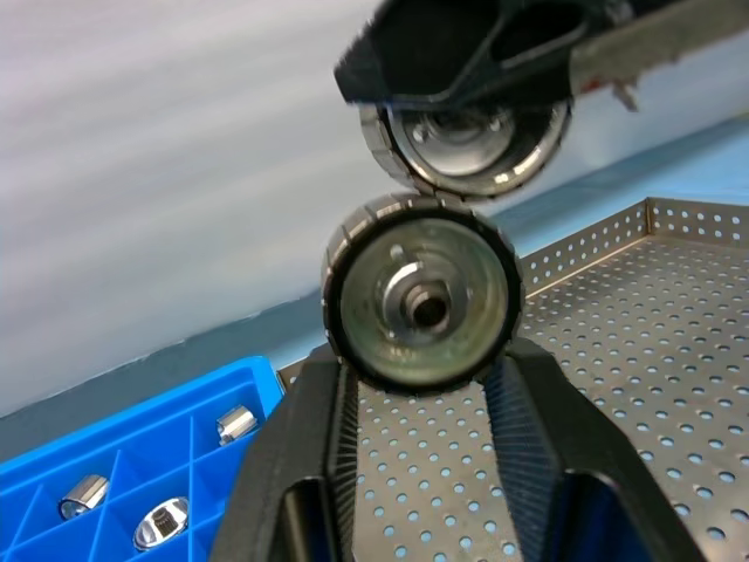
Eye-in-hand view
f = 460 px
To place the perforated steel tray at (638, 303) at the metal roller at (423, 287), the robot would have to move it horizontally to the left in the image.
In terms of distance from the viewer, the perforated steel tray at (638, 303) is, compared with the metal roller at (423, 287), farther.
